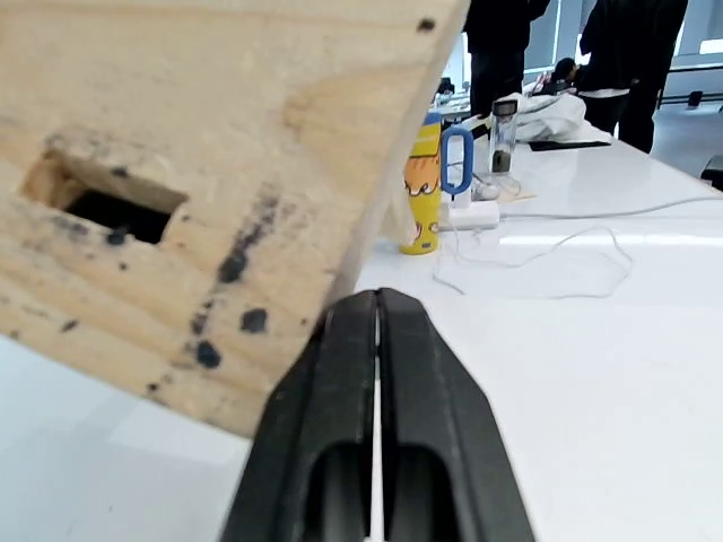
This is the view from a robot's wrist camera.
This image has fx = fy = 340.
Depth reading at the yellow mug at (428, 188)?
20.7 in.

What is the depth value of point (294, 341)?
3.0 in.

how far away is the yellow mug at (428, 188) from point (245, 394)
19.6 in.

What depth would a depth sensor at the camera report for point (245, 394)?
3.0 in.

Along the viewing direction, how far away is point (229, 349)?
3.1 in.

